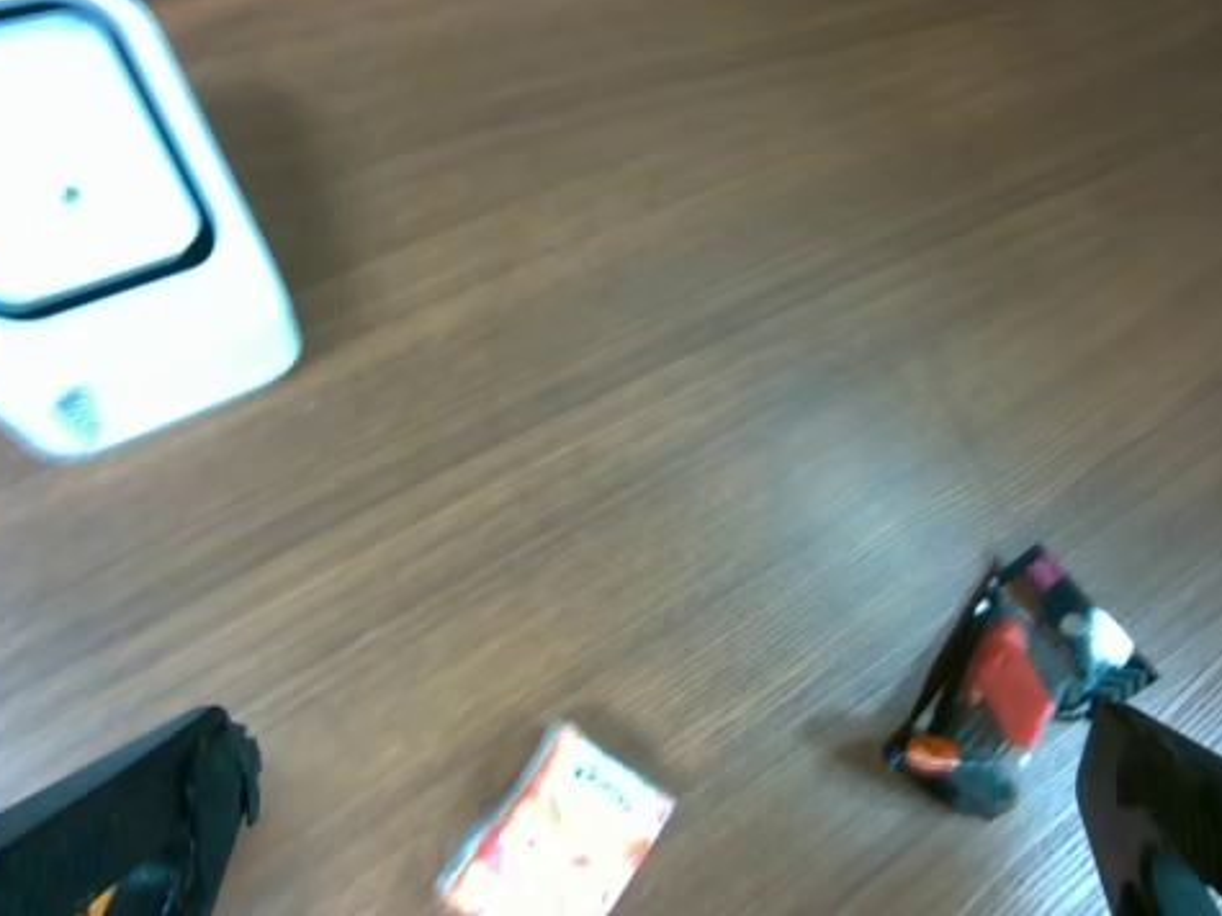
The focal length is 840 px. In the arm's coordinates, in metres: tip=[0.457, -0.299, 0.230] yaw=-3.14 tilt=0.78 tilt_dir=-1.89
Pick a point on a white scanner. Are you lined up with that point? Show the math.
White scanner: at (42, 191)
Spot straight below the gripper: (471, 705)
Offset right in the picture: about -0.141 m
Offset up in the picture: about 0.144 m
Picture right, in the arm's axes = (cos(yaw), sin(yaw)) = (cos(-3.14), sin(-3.14)) = (-1.000, -0.002)
Picture up, in the arm's axes = (-sin(yaw), cos(yaw)) = (0.002, -1.000)
Move = offset right * picture right + offset up * picture up = -0.141 * (-1.000, -0.002) + 0.144 * (0.002, -1.000) = (0.141, -0.144) m
New position = tip + move = (0.457, -0.299) + (0.141, -0.144) = (0.598, -0.443) m
Length of the move = sqrt(0.141^2 + (-0.144)^2) = 0.202 m
Lined up (within 0.02 m)? 0.202 >= 0.02, so no
